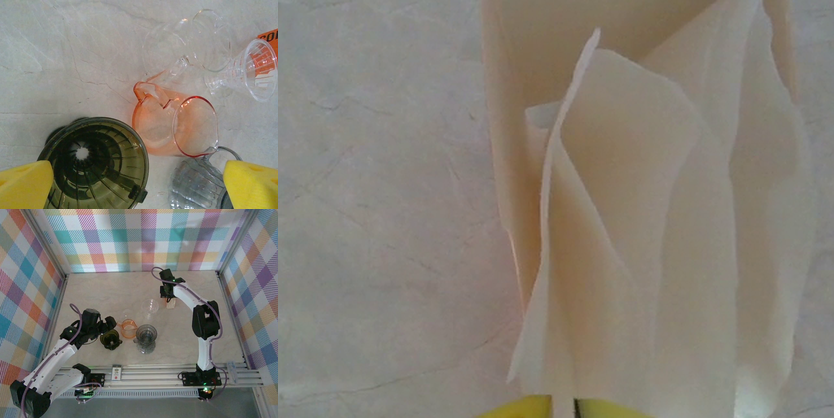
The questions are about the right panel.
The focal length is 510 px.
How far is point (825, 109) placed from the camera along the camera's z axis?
0.195 meters

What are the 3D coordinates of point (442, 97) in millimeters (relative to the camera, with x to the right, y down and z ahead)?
(-43, -42, 194)

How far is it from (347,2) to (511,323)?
0.451ft

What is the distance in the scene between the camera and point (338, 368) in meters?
0.184

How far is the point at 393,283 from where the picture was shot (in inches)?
7.36

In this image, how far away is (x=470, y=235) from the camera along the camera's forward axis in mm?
189

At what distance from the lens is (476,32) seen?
0.196 metres

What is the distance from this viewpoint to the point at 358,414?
0.598 feet

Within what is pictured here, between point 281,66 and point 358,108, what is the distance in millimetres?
34

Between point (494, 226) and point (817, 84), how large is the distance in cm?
13.4

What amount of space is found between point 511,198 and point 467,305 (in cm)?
4.3

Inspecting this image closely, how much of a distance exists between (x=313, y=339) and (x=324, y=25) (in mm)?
118

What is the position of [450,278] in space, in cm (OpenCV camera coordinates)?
(-3.9, 2.6, 18.7)

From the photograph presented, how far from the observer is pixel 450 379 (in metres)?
0.184

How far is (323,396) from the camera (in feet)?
0.600

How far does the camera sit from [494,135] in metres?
0.190

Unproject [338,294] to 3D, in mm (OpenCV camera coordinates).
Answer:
(-80, 32, 186)

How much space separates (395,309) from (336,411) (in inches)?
1.67
